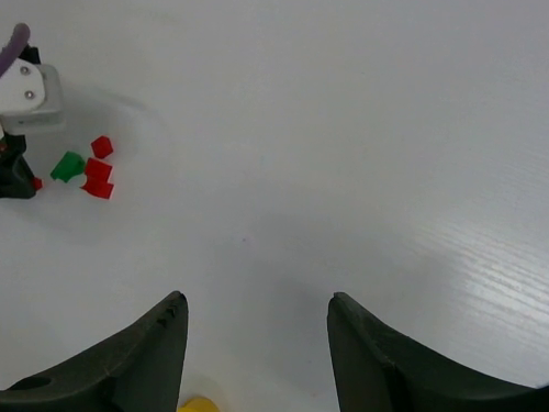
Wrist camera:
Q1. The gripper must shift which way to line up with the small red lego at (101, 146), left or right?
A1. left

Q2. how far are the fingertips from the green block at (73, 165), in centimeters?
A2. 33 cm

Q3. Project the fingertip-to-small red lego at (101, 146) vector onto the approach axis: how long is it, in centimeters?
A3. 26 cm

